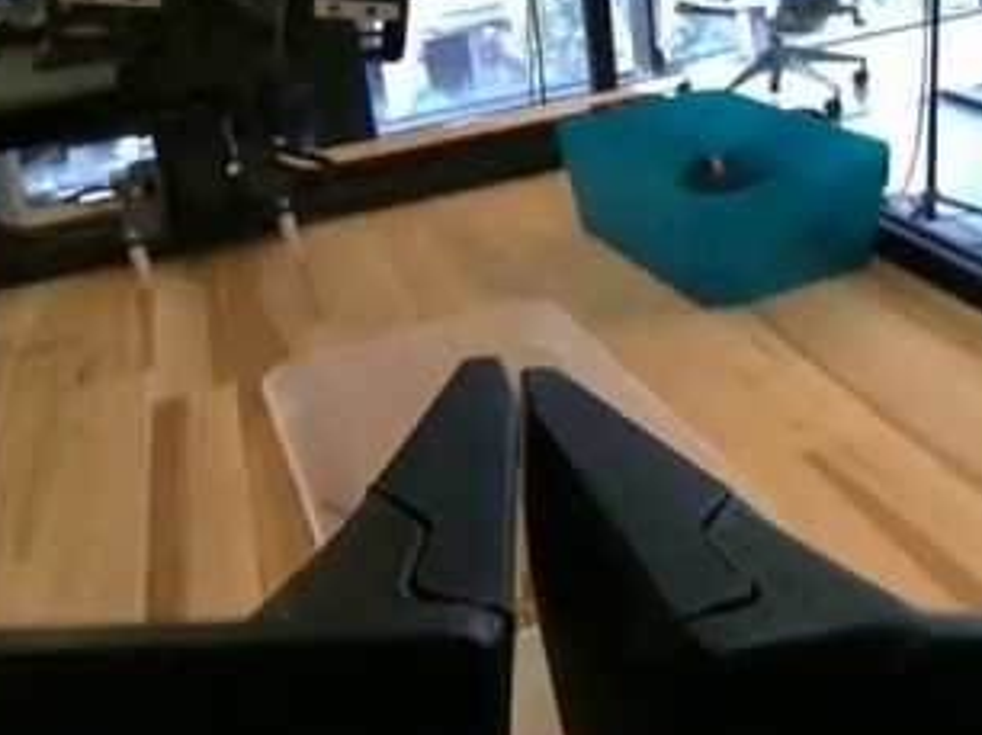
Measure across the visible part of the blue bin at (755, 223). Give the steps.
Real size ~ 18.4 cm
Edge pixels: (576, 200), (880, 200)
Apparent size = 880 - 576 = 304 px
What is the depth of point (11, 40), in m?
1.321
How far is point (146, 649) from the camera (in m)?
0.034
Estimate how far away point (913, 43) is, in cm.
359.7
